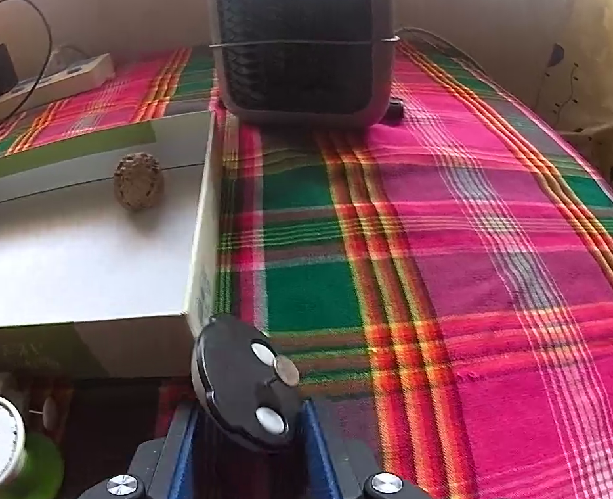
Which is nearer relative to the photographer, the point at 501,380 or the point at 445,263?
the point at 501,380

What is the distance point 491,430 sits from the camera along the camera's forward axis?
12.0cm

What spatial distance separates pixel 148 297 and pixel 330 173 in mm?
122

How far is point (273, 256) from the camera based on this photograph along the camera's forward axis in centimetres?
18.1

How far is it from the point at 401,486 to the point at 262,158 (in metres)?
0.20

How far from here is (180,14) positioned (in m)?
0.46

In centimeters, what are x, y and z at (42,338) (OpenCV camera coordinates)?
(-8.6, 2.7, 11.0)

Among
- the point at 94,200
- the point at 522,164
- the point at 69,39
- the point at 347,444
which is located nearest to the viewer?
the point at 347,444

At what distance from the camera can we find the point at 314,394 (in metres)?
0.13

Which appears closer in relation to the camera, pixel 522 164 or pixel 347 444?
pixel 347 444

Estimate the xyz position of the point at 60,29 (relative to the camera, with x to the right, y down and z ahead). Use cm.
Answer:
(-32.3, -32.6, 43.0)

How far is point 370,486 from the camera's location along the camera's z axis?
7.5cm

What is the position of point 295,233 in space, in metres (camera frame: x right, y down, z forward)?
(-0.005, -0.007, 0.192)

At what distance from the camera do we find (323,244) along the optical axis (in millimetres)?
186

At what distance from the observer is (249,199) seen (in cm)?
21.3

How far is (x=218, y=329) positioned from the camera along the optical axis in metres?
0.12

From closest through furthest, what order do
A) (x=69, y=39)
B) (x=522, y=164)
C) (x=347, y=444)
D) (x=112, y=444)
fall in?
(x=347, y=444) → (x=112, y=444) → (x=522, y=164) → (x=69, y=39)

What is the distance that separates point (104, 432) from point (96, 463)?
0.47 inches

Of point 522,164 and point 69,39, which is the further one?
point 69,39

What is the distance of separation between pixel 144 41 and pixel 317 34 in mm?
373

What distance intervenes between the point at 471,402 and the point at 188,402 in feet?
0.32

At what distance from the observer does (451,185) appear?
0.23 metres

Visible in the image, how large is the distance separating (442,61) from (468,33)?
0.456ft
